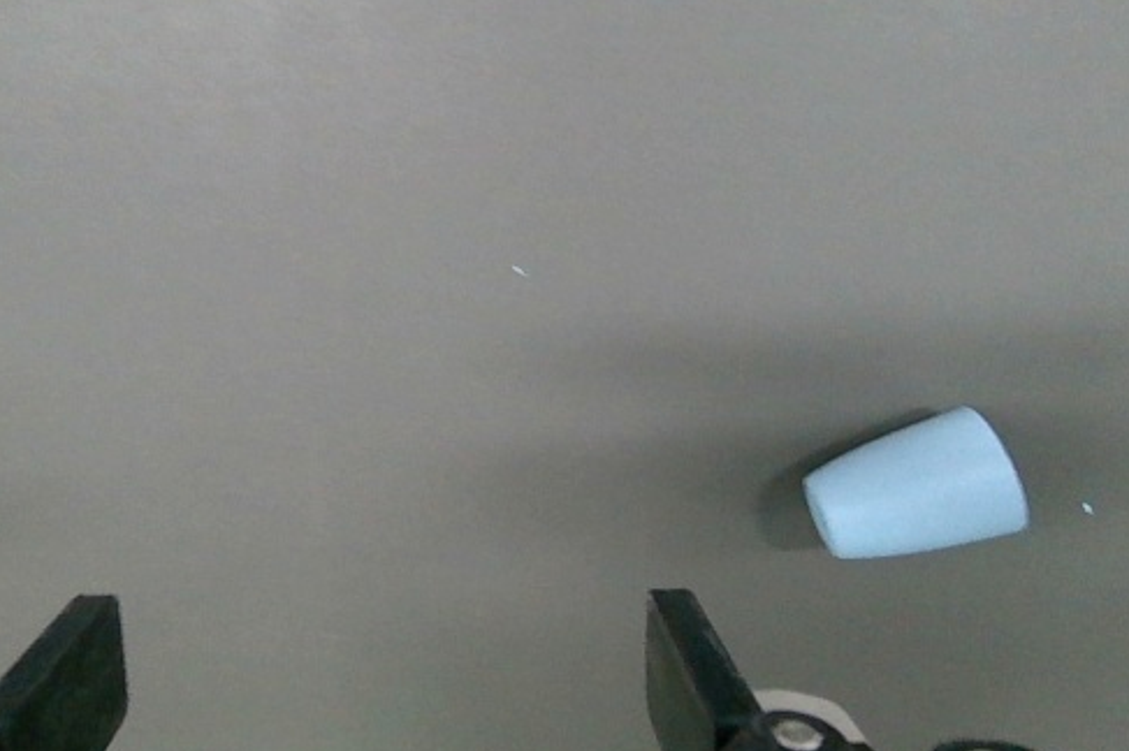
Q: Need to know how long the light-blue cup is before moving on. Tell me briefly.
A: Somewhere around 12 cm.
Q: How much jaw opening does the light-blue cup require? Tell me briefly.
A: 7 cm, roughly.
